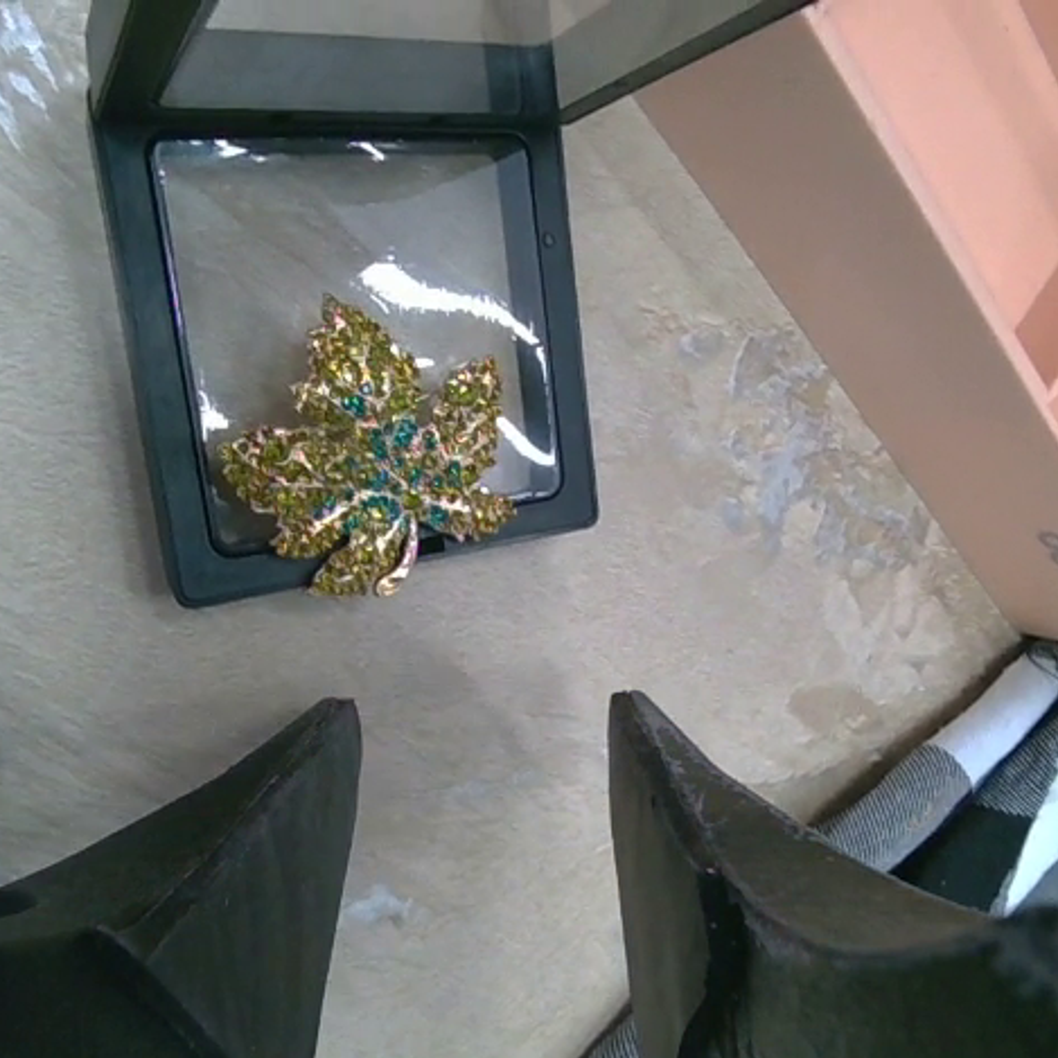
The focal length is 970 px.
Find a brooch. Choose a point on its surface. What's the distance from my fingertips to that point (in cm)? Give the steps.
Where the fingertips would meet: at (484, 715), depth ≈ 14.8 cm
Brooch: at (373, 454), depth ≈ 14.3 cm
Ahead = object depth − fingertip depth = 14.3 − 14.8 = -0.5 cm
Right of the fingertips ≈ -1.6 cm
Down from the fingertips ≈ -3.9 cm
Total distance = √(ahead² + right² + down²) = √((-0.5)² + (-1.6)² + (-3.9)²) = 4.2 cm
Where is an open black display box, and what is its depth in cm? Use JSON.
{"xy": [140, 337], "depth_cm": 12.7}
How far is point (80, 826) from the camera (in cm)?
14.1
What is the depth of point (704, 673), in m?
0.194
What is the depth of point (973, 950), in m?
0.036
